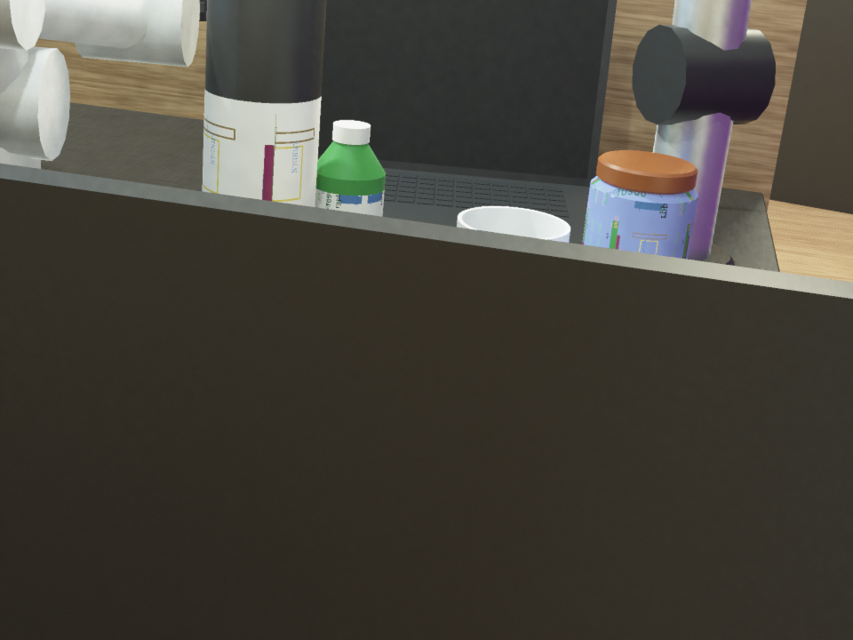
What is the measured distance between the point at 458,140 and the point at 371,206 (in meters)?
0.350

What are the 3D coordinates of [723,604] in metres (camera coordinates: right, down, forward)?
(0.117, 0.112, 0.500)

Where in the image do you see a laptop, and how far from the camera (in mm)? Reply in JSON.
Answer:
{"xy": [473, 100], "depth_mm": 1342}

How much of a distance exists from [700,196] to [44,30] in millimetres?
527

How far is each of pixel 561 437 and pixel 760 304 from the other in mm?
91

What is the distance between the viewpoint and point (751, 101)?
1022mm

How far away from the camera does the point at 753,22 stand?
141.6 cm

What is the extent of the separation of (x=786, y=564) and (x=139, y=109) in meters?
1.259

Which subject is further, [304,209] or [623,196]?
[623,196]

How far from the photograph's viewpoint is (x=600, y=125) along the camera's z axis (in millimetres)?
1346

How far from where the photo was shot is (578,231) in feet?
3.935

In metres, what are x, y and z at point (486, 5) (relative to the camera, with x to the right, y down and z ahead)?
(0.062, -0.325, 1.318)

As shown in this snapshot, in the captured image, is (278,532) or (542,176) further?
(542,176)

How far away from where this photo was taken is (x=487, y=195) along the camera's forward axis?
1.290 m

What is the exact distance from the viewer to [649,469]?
0.487m

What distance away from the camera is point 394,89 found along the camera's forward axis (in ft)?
4.397

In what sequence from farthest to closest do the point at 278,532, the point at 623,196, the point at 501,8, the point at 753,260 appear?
the point at 501,8
the point at 753,260
the point at 623,196
the point at 278,532

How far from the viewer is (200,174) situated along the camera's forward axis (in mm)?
1317
